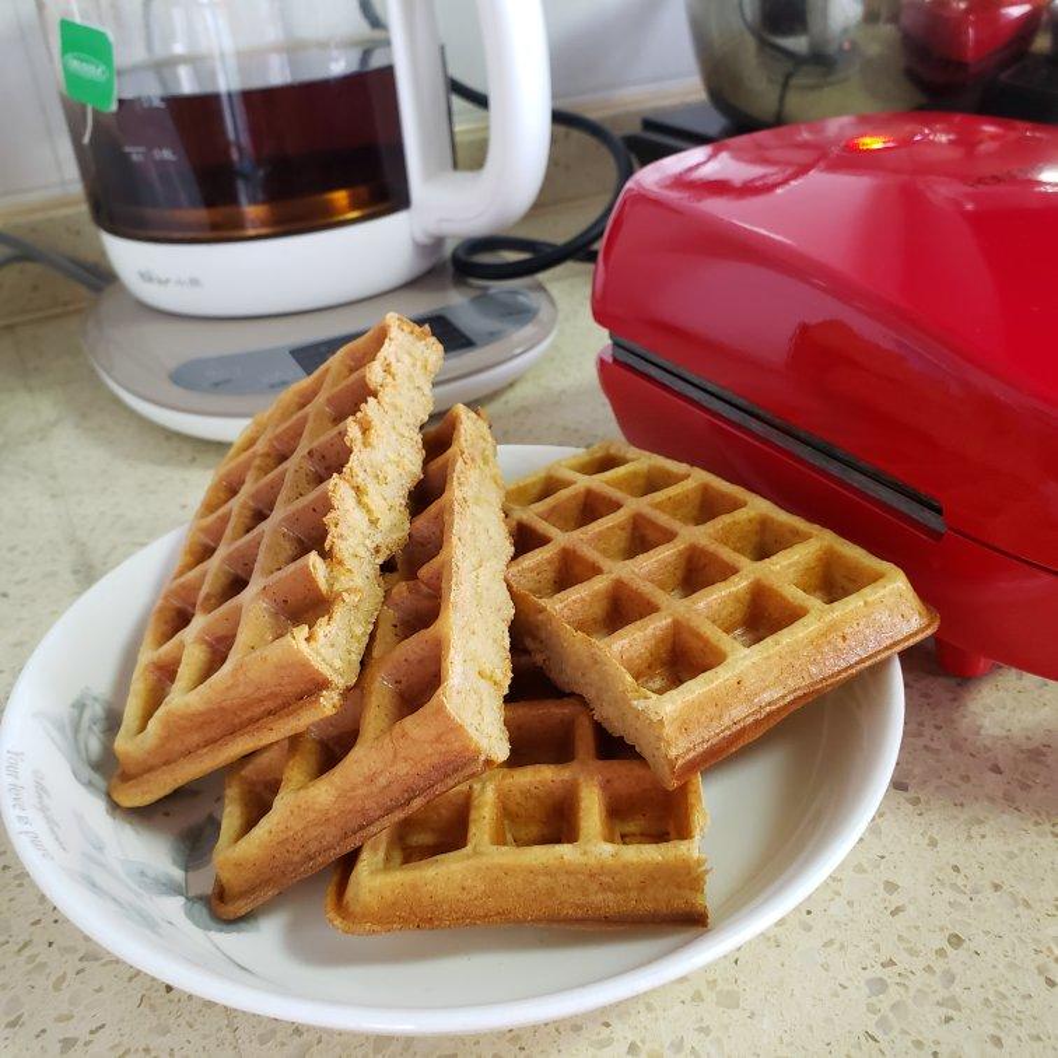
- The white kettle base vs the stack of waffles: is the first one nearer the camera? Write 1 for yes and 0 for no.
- 0
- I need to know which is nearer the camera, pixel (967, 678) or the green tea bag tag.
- pixel (967, 678)
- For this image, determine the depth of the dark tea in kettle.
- about 52.1cm
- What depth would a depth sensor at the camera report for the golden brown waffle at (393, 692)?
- about 36.9cm
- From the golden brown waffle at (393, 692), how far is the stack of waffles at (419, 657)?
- about 1.2cm
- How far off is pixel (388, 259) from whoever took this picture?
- about 54.5cm
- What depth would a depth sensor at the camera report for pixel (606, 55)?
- about 68.4cm
